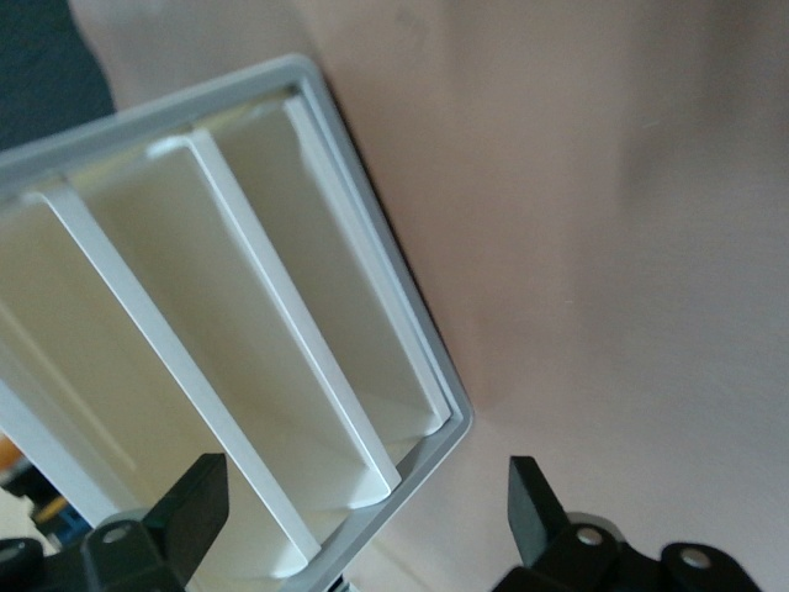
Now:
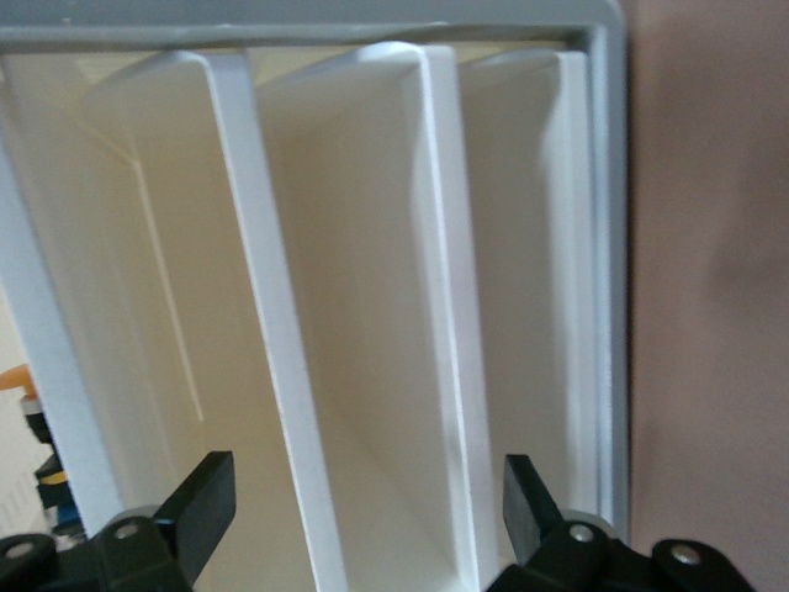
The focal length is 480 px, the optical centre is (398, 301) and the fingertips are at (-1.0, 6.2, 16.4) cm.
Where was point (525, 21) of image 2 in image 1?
[250, 93]
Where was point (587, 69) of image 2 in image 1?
[307, 105]
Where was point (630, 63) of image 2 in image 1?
[332, 91]
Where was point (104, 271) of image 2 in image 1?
[16, 368]
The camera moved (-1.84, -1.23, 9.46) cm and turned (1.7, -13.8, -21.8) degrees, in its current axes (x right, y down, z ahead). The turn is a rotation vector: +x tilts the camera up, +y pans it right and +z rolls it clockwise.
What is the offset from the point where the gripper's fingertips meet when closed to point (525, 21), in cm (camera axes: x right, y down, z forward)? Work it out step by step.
Match in image 1: (250, 93)
Lens distortion: small
With the camera's turn undone = (250, 93) rotated by (-1.7, 13.8, 21.8) degrees = (449, 97)
Shift in x = 449 - 525 = -76 px
Pixels from centre = 449 - 398 = 51 px
Depth = (focal length * move right - pixels from centre * move ahead) / shift = (480 * (-1.84) - 51 * 9.46) / (-76) = (-883.2 - 482.46) / (-76) = -1365.66 / (-76) = 18.0 cm
Right of the camera ≈ 4.8 cm
Down from the camera ≈ -10.7 cm
From the fingertips = (right, down, depth) - fingertips = (4.8, -10.7, 18.0) - (-1.0, 6.2, 16.4) = (5.8, -16.9, 1.6) cm
If I closed now, would that point be between the fingertips? no
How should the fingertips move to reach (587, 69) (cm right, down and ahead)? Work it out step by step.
Match in image 1: (307, 105)
Lens distortion: small
With the camera's turn undone = (307, 105) rotated by (-1.7, 13.8, 21.8) degrees = (497, 123)
Shift in x = 497 - 587 = -90 px
Pixels from centre = 497 - 398 = 99 px
Depth = (focal length * move right - pixels from centre * move ahead) / shift = (480 * (-1.84) - 99 * 9.46) / (-90) = (-883.2 - 936.54) / (-90) = -1819.74 / (-90) = 20.2 cm
Right of the camera ≈ 8.1 cm
Down from the camera ≈ -9.9 cm
From the fingertips = (right, down, depth) - fingertips = (8.1, -9.9, 20.2) - (-1.0, 6.2, 16.4) = (9.1, -16.1, 3.8) cm
If I closed now, would that point be between the fingertips? no
